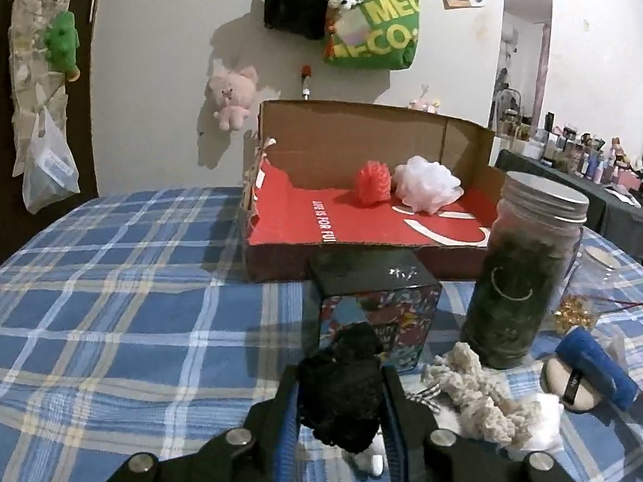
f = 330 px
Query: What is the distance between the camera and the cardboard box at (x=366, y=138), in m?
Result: About 0.459 metres from the camera.
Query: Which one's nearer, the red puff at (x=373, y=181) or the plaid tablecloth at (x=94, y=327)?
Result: Should be the plaid tablecloth.
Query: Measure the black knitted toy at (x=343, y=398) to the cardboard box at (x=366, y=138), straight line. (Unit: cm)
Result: They're about 44.6 centimetres apart.
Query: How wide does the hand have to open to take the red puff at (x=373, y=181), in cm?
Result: It measures about 4.8 centimetres.
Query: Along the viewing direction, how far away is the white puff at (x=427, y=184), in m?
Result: 0.426 metres, roughly.
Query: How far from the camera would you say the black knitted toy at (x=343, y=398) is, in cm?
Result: Its depth is about 10.2 centimetres.
